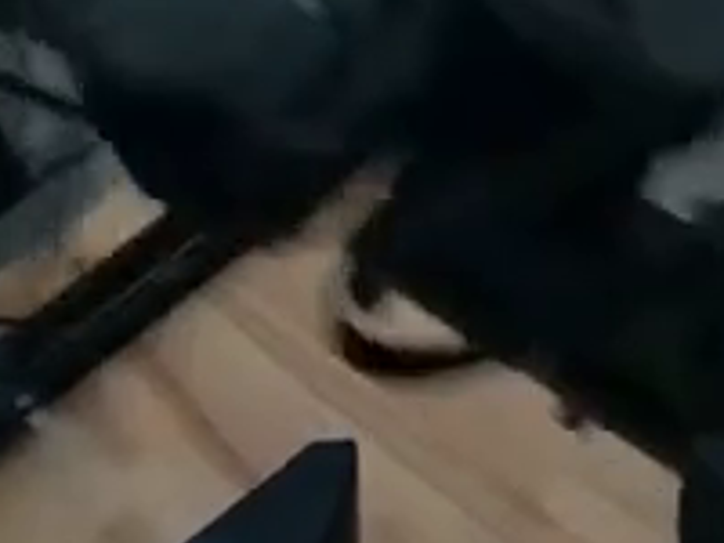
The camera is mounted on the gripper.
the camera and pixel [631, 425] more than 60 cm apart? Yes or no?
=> No.
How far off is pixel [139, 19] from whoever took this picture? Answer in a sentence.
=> Seen from the camera, pixel [139, 19] lies at a depth of 33.5 cm.
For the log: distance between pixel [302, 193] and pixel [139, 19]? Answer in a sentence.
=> The segment joining pixel [302, 193] and pixel [139, 19] has a length of 8.3 cm.
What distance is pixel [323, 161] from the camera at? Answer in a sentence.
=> Seen from the camera, pixel [323, 161] lies at a depth of 28.6 cm.
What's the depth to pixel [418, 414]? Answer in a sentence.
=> Relative to the camera, pixel [418, 414] sits at a depth of 65.4 cm.
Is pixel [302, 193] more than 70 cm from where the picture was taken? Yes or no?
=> No.
